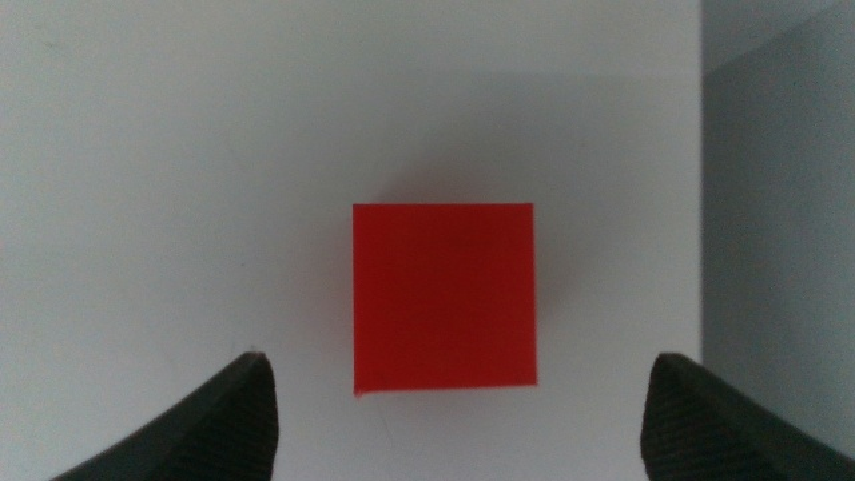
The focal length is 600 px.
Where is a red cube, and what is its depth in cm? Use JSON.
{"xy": [444, 297], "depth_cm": 15.2}
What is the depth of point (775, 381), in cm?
35.1
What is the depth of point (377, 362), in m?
0.15
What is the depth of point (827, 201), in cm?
32.2
